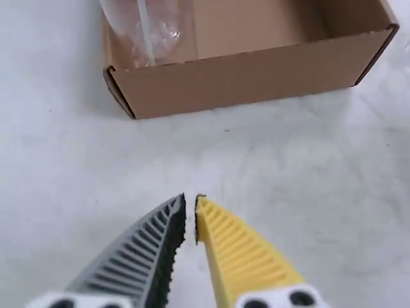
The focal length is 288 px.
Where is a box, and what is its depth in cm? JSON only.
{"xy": [243, 80], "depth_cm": 16.6}
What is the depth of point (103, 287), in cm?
7.9
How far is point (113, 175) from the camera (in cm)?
17.6
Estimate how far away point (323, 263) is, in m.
0.154
